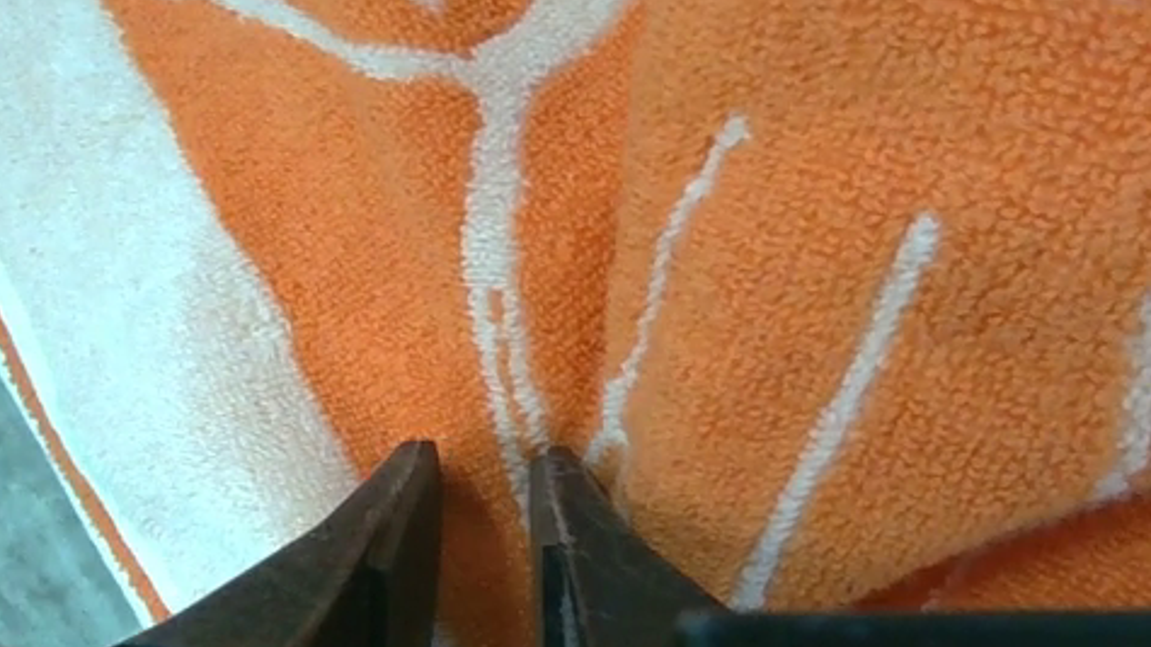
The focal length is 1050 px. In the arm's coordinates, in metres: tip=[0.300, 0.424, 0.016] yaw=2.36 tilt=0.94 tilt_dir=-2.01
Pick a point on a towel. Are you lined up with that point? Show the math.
Towel: at (502, 112)
Where the gripper would land, going straight down: (489, 470)
Error right in the picture ≈ 0.004 m
Error up in the picture ≈ 0.050 m
Picture right, in the arm's axes = (cos(yaw), sin(yaw)) = (cos(2.36), sin(2.36)) = (-0.710, 0.704)
Picture up, in the arm's axes = (-sin(yaw), cos(yaw)) = (-0.704, -0.710)
Move = error right × picture right + error up × picture up = 0.004 × (-0.710, 0.704) + 0.050 × (-0.704, -0.710) = (-0.038, -0.033) m
New position = tip + move = (0.300, 0.424) + (-0.038, -0.033) = (0.262, 0.391) m
Distance to move = √((-0.038)² + (-0.033)²) = 0.050 m
Lined up (within 0.02 m)? 0.050 ≥ 0.02, so no
